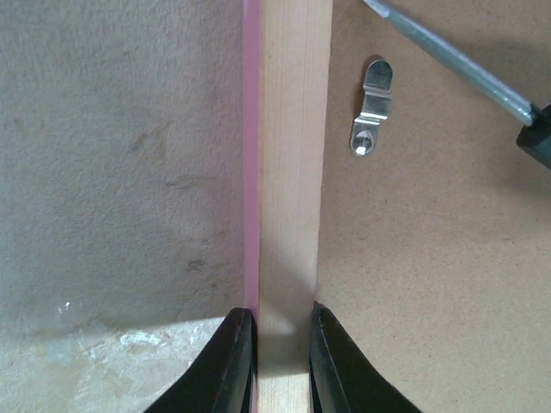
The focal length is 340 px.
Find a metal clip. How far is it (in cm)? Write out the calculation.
Pixel: (375, 107)
Edge pixels: (361, 156), (385, 60)
Size in pixels = sqrt((385 - 361)**2 + (156 - 60)**2) = 99 px
Real size ~ 2.3 cm
Distance from the camera = focal length * real size / size in pixels = 340 * 2.3 / 99 = 7.9 cm
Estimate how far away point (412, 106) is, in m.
0.084
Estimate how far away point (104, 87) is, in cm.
7.7
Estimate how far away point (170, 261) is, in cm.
9.3
